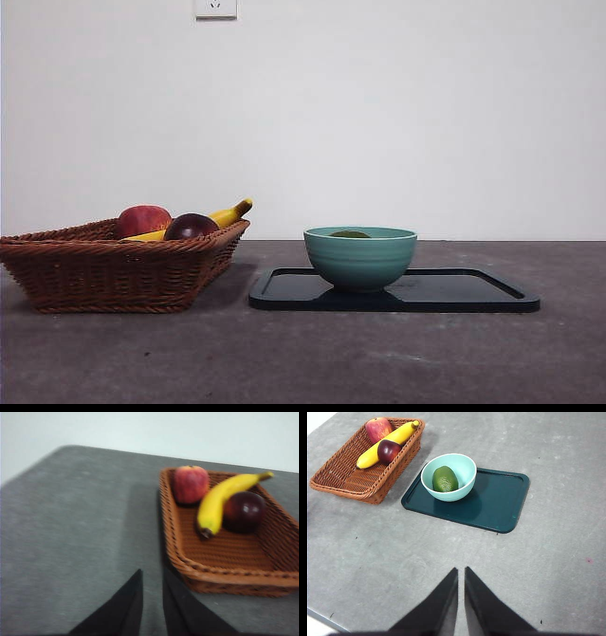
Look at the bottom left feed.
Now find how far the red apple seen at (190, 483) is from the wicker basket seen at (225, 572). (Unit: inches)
Roughly 8.1 in.

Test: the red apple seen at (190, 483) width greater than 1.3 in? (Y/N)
Y.

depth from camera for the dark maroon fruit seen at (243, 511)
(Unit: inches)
Roughly 13.0 in.

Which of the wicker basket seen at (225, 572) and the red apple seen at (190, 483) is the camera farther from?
The red apple.

